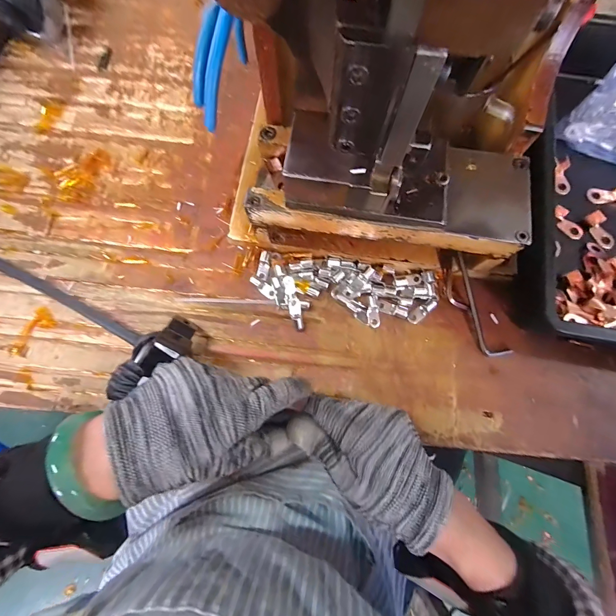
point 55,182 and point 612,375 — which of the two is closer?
point 612,375

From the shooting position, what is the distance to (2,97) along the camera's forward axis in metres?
0.38

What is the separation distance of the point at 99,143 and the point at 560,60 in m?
0.47

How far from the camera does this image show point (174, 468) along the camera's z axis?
7.05 inches

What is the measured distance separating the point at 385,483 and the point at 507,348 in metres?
0.20

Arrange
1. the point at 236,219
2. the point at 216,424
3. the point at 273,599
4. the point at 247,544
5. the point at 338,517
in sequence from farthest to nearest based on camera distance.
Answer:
the point at 338,517 → the point at 236,219 → the point at 247,544 → the point at 273,599 → the point at 216,424

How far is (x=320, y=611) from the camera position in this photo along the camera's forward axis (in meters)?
0.20

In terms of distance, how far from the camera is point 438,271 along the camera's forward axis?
12.79 inches

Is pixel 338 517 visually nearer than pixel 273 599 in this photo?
No

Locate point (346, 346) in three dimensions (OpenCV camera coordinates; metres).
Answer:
(0.039, 0.040, 0.314)

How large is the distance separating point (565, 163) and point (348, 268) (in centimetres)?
28.8

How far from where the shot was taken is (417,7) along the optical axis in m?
0.11

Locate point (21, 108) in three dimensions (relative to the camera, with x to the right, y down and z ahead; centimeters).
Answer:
(-35.1, -24.4, 37.5)

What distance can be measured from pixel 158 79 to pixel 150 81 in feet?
0.03

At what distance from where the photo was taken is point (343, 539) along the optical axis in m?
0.34

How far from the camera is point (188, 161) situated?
1.204 feet

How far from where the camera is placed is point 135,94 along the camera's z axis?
387mm

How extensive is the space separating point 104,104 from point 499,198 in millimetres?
463

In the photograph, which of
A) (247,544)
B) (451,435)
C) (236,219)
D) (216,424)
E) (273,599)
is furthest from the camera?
(236,219)

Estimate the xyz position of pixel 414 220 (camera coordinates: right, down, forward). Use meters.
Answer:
(0.086, -0.071, 0.247)

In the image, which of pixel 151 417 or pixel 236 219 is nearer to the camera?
pixel 151 417

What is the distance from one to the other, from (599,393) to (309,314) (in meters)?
0.30

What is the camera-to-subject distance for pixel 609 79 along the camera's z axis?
367 mm
